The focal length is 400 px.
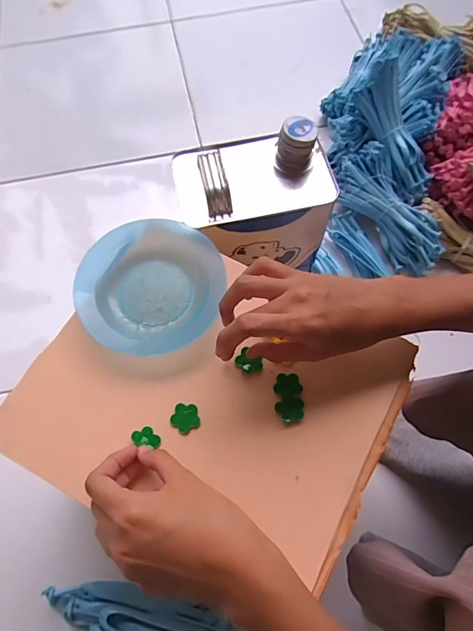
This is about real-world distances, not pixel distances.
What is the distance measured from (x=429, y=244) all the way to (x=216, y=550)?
53.1 centimetres

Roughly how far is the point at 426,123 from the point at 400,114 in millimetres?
44

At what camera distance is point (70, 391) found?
32.8 centimetres

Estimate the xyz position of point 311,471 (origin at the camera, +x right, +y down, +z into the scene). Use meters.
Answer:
(0.058, 0.121, 0.307)

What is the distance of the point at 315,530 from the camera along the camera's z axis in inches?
11.45

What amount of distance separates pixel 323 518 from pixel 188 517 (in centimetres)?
11.1

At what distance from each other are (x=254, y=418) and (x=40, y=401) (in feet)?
0.579

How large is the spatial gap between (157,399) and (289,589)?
0.540 ft

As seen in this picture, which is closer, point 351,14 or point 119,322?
point 119,322

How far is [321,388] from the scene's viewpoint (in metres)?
0.328

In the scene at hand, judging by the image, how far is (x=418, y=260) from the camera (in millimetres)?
607

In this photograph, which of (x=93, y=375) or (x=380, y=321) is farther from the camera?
(x=93, y=375)

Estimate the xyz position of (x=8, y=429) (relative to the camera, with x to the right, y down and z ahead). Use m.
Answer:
(-0.182, 0.091, 0.313)

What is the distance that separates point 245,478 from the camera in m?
0.306

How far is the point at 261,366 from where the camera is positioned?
33.6cm

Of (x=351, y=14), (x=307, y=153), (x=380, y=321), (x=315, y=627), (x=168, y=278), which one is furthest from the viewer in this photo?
(x=351, y=14)

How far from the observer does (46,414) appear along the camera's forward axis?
32.0 centimetres

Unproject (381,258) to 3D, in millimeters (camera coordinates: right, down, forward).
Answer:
(229, -90, 630)

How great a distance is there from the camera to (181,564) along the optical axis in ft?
0.760

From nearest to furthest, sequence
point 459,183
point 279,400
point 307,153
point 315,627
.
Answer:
point 315,627 → point 279,400 → point 307,153 → point 459,183

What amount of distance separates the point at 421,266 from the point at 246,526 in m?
0.499

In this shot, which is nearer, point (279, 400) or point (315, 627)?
point (315, 627)

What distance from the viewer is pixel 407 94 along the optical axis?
660 mm
